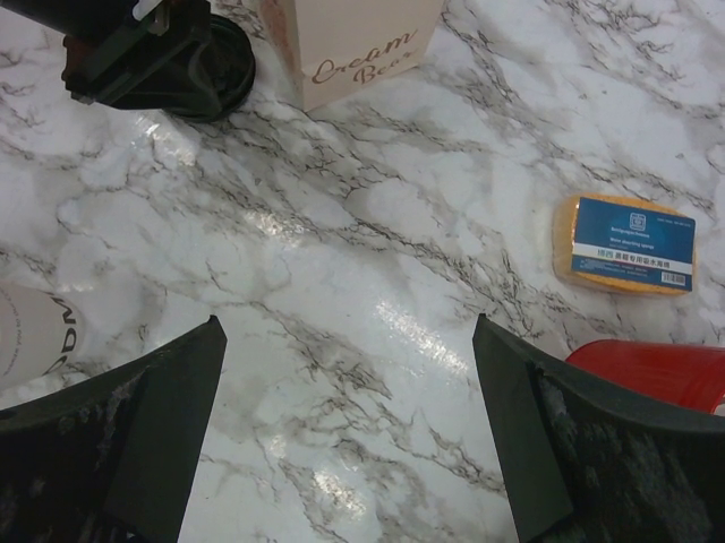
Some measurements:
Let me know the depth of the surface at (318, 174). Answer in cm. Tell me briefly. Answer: 37.4 cm or so.
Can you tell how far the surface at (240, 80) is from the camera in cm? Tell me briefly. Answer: Maybe 35.5 cm.
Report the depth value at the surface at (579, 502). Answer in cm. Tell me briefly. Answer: The surface at (579, 502) sits about 7.8 cm away.
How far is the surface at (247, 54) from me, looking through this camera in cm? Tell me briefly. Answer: About 35.7 cm.
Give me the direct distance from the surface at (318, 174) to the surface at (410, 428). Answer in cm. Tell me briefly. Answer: About 22.2 cm.
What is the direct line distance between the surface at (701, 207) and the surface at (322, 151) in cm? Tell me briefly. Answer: Approximately 34.2 cm.
